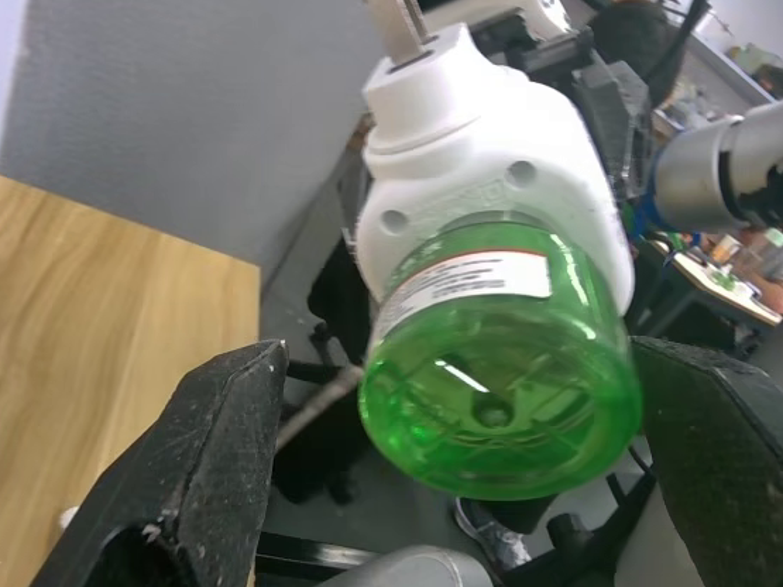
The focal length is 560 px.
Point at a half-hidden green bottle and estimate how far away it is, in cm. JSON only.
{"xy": [500, 390], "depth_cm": 9.4}
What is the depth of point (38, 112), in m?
0.65
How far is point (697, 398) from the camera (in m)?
0.08
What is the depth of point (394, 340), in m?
0.09
